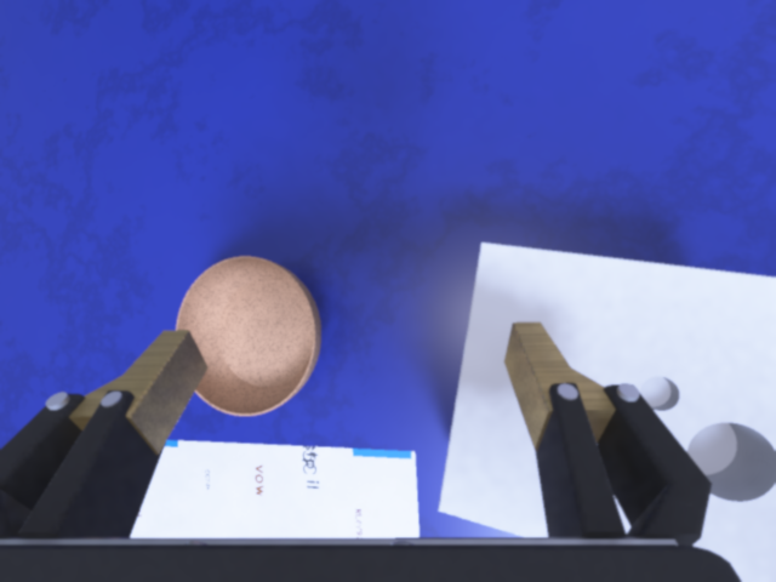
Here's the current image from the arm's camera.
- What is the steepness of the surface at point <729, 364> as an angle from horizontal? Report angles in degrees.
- 0°
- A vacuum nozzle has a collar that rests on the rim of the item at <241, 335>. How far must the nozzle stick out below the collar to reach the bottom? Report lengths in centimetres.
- 2.3 centimeters
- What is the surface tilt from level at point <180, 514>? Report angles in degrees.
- 0°
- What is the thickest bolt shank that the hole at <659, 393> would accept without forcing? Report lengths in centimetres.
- 1.2 centimeters
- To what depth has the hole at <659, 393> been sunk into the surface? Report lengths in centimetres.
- 0.6 centimeters
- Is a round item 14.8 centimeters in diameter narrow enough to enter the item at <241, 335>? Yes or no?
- No
